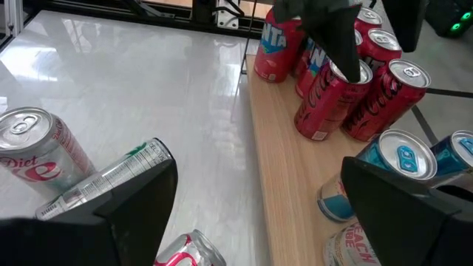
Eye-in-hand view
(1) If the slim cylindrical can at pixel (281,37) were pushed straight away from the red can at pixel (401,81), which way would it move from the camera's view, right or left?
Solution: left
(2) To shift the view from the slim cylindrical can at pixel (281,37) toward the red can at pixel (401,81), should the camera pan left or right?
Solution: right
